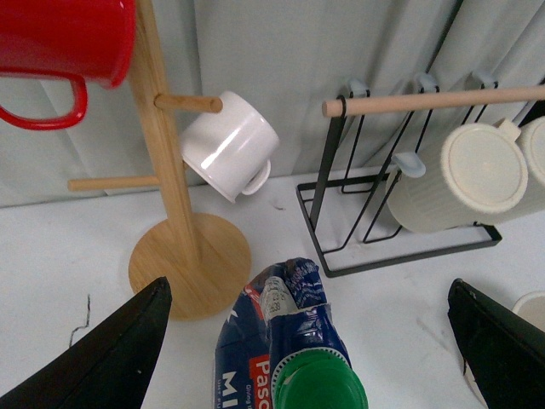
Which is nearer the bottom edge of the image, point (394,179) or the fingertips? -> The fingertips are closer to the bottom edge than point (394,179).
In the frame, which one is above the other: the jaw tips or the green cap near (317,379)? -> In the frame, the jaw tips are above the green cap near (317,379).
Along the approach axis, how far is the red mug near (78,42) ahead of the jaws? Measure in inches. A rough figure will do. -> Estimated 3 inches.
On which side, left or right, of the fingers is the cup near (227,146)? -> That's left.
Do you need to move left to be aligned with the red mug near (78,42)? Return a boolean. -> True
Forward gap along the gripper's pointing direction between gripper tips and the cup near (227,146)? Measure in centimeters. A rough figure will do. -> Still 17 centimeters.
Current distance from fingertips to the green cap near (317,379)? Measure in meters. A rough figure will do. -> About 0.03 meters from the green cap near (317,379).
